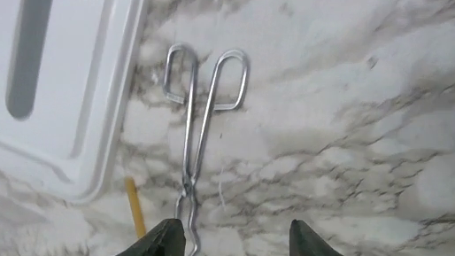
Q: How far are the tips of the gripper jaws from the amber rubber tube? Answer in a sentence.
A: The gap is 23.1 centimeters.
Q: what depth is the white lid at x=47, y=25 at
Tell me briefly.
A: Approximately 35.7 centimeters.
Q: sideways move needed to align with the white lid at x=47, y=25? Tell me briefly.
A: Probably 18.4 centimeters to the left.
